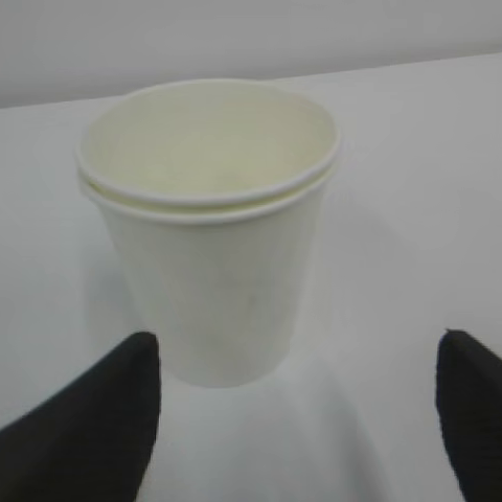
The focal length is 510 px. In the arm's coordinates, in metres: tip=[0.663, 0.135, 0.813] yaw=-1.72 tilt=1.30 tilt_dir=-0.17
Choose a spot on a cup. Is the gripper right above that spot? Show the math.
Cup: pixel (204, 175)
Spot straight below the gripper: (285, 488)
Error right in the picture ≈ -0.034 m
Error up in the picture ≈ 0.082 m
Picture right, in the arm's axes = (cos(yaw), sin(yaw)) = (cos(-1.72), sin(-1.72)) = (-0.149, -0.989)
Picture up, in the arm's axes = (-sin(yaw), cos(yaw)) = (0.989, -0.149)
Move = error right · picture right + error up · picture up = -0.034 · (-0.149, -0.989) + 0.082 · (0.989, -0.149) = (0.086, 0.021) m
New position = tip + move = (0.663, 0.135) + (0.086, 0.021) = (0.749, 0.156) m
Distance to move = √(0.086² + 0.021²) = 0.089 m
Lined up (within 0.02 m)? 0.089 ≥ 0.02, so no
